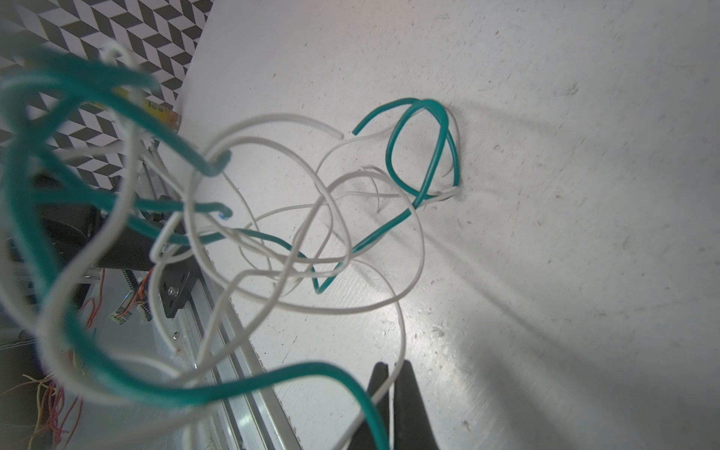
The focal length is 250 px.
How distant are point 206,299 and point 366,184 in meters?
0.231

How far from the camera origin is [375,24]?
220 millimetres

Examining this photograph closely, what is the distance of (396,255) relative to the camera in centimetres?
15.8

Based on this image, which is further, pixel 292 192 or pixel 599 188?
pixel 292 192

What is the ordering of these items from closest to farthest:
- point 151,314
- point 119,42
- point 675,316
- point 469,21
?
point 675,316 → point 469,21 → point 151,314 → point 119,42

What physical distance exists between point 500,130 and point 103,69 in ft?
0.500

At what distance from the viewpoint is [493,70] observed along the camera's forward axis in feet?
0.484

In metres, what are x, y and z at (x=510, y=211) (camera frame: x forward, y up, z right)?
(0.124, 0.010, 0.064)

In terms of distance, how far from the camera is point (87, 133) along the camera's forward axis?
0.480 m

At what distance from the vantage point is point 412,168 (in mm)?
163

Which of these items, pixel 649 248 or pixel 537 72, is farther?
pixel 537 72

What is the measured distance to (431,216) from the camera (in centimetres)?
14.9

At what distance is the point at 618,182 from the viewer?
10.3 centimetres

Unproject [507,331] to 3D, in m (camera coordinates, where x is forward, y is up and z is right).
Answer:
(0.113, -0.041, 0.057)

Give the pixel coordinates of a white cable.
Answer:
(404, 336)

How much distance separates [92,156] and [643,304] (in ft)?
2.636

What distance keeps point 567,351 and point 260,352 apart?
21.8 cm

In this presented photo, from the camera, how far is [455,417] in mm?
117
